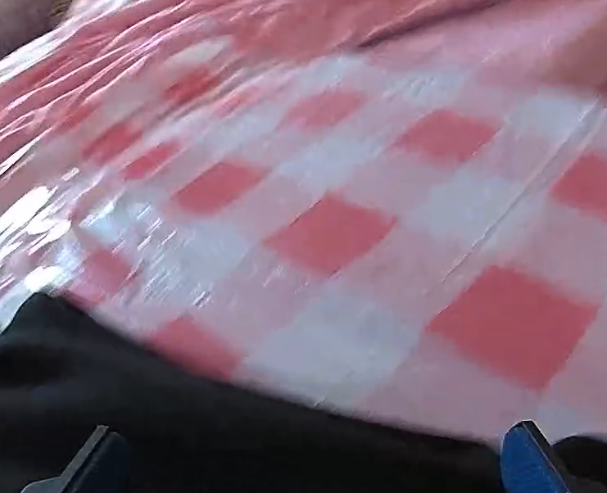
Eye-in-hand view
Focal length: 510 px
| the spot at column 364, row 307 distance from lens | 22.5 cm. |
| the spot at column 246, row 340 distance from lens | 23.1 cm. |
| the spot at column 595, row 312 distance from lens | 18.4 cm. |
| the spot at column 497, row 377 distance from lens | 17.8 cm. |
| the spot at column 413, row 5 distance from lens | 82.6 cm. |
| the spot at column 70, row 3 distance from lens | 352.9 cm. |
